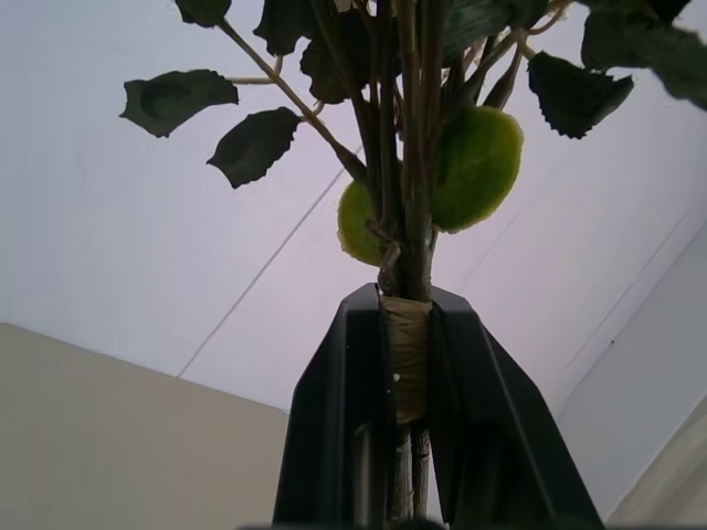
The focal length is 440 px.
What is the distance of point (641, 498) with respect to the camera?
95.9 centimetres

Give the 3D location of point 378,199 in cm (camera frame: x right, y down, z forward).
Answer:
(0.5, -1.5, 9.9)

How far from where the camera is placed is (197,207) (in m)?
0.499

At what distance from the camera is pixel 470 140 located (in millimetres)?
93

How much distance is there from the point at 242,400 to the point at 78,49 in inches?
20.40

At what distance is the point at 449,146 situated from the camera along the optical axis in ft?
0.309

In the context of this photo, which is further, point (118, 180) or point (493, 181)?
point (118, 180)

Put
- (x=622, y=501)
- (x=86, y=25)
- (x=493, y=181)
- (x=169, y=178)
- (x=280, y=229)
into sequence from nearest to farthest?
1. (x=493, y=181)
2. (x=86, y=25)
3. (x=169, y=178)
4. (x=280, y=229)
5. (x=622, y=501)

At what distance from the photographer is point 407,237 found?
93mm

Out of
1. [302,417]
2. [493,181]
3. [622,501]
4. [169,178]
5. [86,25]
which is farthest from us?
[622,501]

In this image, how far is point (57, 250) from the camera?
1.440 ft

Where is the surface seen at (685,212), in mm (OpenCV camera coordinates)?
(716, -119, 935)

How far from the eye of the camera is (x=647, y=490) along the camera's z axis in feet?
3.140

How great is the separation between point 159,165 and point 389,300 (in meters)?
0.440

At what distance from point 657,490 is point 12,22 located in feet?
4.336

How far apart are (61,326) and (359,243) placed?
0.493 meters

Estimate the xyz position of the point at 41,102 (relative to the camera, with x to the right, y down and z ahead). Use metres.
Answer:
(-0.276, -0.146, 0.378)

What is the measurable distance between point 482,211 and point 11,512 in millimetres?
384

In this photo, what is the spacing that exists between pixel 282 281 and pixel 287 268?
20 millimetres

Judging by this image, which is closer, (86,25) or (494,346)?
(494,346)

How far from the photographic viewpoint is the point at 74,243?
1.459ft

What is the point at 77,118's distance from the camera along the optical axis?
1.308 feet

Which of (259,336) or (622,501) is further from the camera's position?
(622,501)
